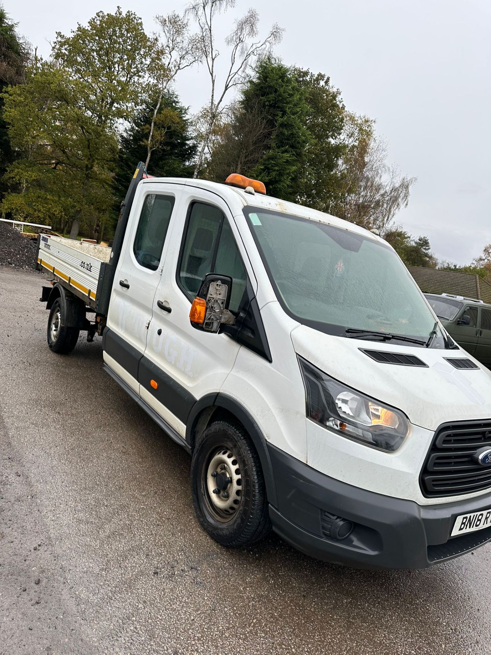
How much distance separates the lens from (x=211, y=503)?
2.99 meters

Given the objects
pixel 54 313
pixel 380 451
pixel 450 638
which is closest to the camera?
pixel 380 451

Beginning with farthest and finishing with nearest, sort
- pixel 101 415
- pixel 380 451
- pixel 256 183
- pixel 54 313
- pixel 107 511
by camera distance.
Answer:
pixel 54 313 > pixel 101 415 > pixel 256 183 > pixel 107 511 > pixel 380 451

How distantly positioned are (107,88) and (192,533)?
93.4 feet

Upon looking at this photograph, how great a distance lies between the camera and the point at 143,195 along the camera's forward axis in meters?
4.38

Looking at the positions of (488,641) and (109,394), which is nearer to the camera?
(488,641)

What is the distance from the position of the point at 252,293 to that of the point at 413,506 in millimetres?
1409

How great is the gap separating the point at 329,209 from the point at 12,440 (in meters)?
33.5

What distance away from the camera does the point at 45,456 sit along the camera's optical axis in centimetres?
365

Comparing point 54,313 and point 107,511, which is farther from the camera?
point 54,313

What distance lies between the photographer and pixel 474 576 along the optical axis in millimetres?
3303

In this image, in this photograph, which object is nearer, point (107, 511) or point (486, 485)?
point (486, 485)

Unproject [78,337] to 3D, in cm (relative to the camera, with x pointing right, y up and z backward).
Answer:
(-248, -14, -695)

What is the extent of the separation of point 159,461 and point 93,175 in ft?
89.6

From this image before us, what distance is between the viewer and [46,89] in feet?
82.0

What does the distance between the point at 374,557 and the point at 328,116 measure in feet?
117

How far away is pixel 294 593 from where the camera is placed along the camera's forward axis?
2.70m

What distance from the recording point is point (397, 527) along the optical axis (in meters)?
2.20

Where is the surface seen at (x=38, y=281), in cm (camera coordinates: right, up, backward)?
(-591, 130, -1334)

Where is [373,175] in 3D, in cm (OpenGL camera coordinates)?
(1034, 1233, -3778)

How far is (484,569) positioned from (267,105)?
87.6 feet

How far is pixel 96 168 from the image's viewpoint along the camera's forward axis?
1117 inches

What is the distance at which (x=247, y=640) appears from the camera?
229 centimetres
